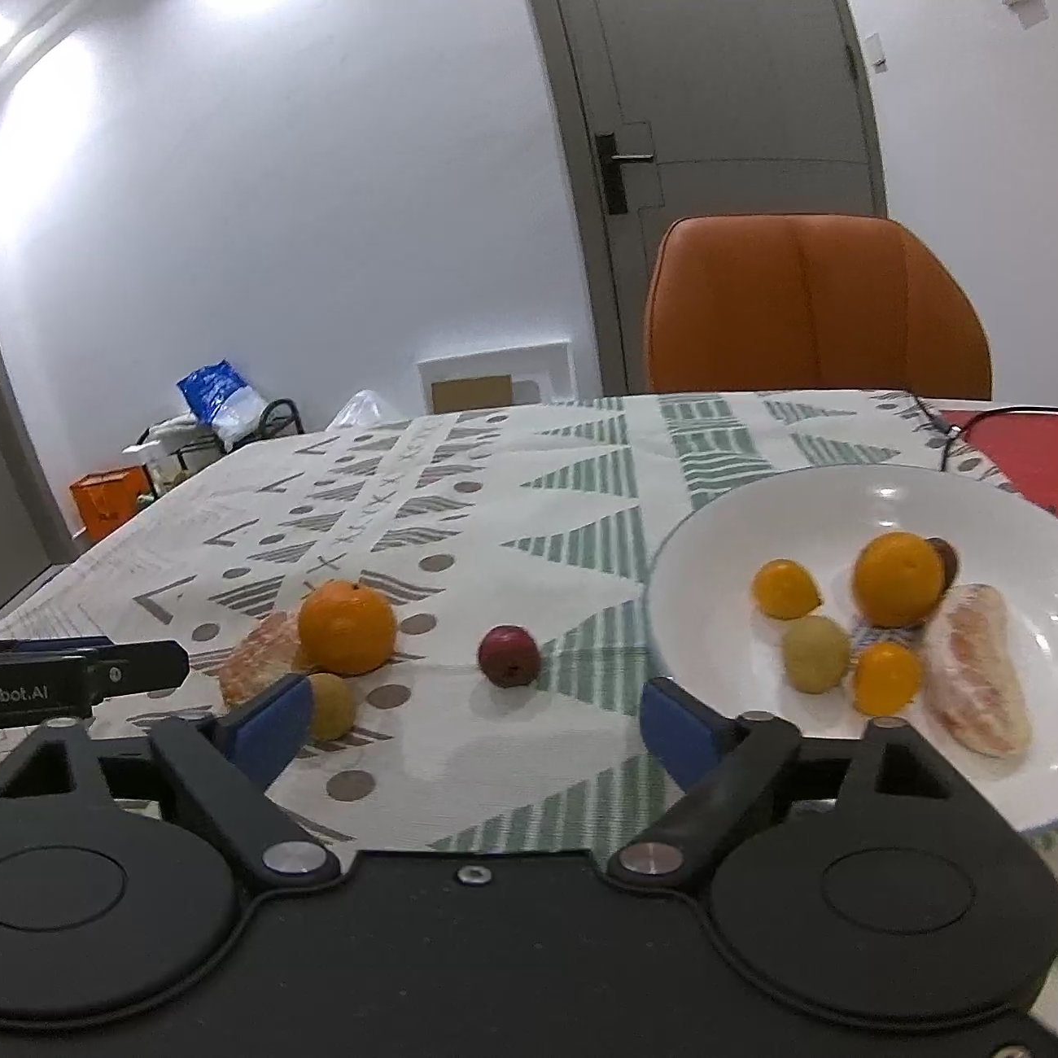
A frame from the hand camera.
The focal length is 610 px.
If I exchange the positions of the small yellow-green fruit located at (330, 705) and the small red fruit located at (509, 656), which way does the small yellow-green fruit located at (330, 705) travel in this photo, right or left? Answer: right
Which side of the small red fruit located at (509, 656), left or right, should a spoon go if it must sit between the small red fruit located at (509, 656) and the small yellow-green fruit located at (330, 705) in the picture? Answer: left
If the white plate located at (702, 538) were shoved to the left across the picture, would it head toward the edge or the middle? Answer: the middle
